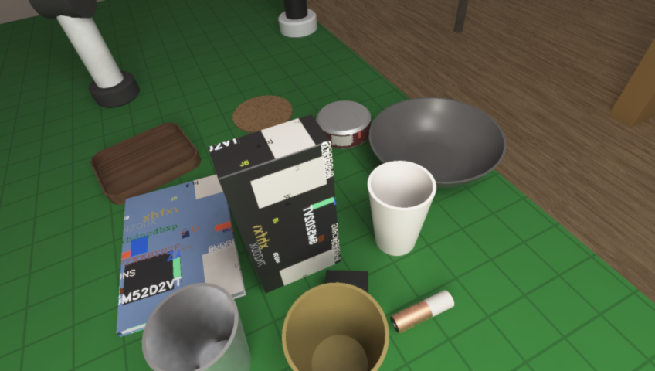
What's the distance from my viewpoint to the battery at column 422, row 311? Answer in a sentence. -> The battery at column 422, row 311 sits about 366 mm away.
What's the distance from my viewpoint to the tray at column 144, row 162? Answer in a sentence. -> The tray at column 144, row 162 sits about 571 mm away.
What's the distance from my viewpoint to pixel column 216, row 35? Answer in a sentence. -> Pixel column 216, row 35 sits about 868 mm away.
